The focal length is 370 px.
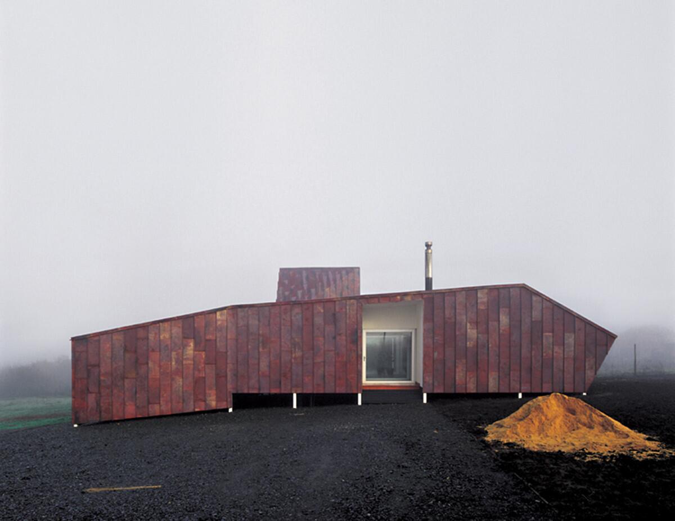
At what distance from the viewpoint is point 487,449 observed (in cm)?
784

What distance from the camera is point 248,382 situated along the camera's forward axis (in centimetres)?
1213

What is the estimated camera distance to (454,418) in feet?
34.2

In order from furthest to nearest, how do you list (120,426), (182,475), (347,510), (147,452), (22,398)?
(22,398), (120,426), (147,452), (182,475), (347,510)

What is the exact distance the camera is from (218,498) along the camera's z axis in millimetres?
5953

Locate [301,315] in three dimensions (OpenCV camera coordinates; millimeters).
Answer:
(-1203, 1847, 12438)

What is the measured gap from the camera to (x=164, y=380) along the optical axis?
11.7m

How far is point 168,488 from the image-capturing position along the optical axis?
6.41m

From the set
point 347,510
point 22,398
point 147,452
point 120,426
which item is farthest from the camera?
point 22,398

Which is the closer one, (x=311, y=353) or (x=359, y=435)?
(x=359, y=435)

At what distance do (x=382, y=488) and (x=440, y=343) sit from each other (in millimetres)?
7097

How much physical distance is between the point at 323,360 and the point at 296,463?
5.02 meters

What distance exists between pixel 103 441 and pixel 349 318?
24.9ft

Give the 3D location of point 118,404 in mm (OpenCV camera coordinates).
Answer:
(-6761, 4447, 11430)

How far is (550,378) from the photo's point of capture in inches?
496

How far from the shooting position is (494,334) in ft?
41.4

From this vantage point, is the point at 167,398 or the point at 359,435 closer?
the point at 359,435

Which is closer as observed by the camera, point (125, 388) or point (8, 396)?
point (125, 388)

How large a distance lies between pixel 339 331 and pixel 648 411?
9552 mm

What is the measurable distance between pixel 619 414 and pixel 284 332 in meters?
10.2

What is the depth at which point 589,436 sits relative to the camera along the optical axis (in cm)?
830

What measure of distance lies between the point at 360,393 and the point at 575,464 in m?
6.70

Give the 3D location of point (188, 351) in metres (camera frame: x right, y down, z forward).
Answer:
(-4.78, 2.92, 11.86)
